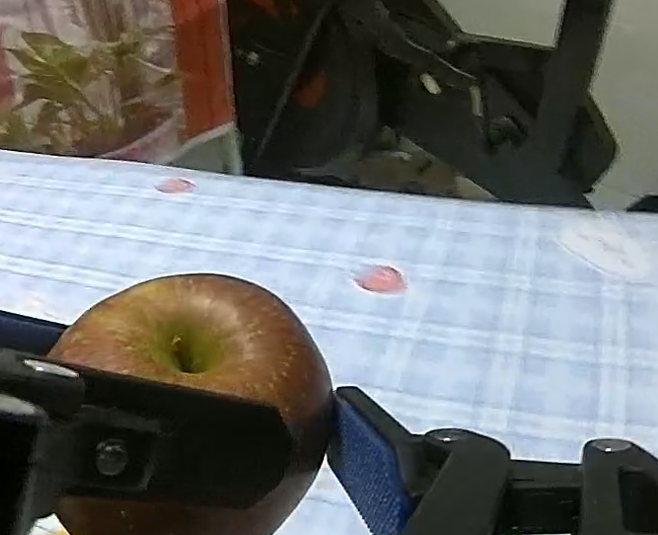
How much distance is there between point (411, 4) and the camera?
3.424 feet

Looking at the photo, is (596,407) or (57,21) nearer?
(596,407)

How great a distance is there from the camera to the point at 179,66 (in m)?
1.16

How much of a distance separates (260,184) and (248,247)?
8.0 cm

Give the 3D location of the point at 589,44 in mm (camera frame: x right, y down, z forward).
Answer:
(347, -276, 889)

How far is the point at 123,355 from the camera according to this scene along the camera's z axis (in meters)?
0.12

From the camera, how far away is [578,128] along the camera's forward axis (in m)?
0.99

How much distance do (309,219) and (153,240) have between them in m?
0.10

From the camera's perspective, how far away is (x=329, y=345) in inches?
13.97

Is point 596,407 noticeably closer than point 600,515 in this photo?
No

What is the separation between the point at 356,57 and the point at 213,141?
298 mm

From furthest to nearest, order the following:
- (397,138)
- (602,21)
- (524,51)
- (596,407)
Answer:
1. (397,138)
2. (524,51)
3. (602,21)
4. (596,407)

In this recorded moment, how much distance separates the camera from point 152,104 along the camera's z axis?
45.50 inches

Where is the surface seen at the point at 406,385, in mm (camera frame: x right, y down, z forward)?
(36, 52, 329)

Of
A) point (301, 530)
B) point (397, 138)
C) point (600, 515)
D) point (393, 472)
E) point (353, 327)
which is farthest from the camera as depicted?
point (397, 138)

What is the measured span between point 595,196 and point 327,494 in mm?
1091

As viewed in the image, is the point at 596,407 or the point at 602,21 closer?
the point at 596,407

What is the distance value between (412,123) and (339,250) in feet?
2.65

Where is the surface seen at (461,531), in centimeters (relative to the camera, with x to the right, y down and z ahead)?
(1.6, 2.9, 7.8)

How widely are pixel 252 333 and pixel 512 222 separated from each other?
332 millimetres

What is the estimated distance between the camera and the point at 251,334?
13.1 cm

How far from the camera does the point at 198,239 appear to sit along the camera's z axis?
441 millimetres

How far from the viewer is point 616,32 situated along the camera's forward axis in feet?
3.70
